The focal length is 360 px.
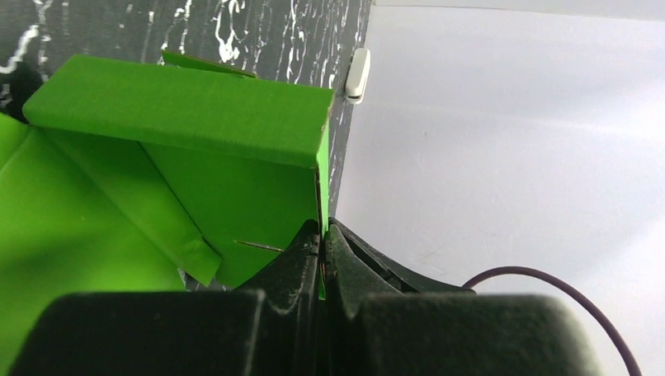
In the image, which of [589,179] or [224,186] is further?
[589,179]

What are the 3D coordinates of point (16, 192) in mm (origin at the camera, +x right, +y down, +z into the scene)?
(-91, 1, 100)

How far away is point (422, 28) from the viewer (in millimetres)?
782

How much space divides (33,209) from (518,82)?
81.6 centimetres

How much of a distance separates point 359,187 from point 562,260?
411 mm

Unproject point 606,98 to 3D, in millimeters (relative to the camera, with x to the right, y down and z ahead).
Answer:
(538, -175, 701)

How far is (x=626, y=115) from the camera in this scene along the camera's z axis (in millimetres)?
691

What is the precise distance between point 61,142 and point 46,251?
1.39 inches

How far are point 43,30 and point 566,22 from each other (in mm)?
893

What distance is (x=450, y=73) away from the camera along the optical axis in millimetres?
757

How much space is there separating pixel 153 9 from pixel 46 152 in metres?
0.077

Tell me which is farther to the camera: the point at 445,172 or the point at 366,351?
the point at 445,172

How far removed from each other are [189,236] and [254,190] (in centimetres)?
6.7

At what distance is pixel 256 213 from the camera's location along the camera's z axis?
164 mm

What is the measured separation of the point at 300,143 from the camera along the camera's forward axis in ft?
0.289

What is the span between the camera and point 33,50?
0.103 metres

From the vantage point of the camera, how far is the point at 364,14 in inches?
27.36

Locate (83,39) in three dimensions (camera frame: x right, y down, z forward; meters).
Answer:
(-0.085, -0.051, 0.119)

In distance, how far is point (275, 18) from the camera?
27.7 cm

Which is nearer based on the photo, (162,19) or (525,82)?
(162,19)

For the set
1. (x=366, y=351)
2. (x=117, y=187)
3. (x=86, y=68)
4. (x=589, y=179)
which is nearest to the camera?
(x=366, y=351)

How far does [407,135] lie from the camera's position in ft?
2.470

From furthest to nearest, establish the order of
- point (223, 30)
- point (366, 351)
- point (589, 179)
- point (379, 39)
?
point (379, 39) > point (589, 179) > point (223, 30) > point (366, 351)
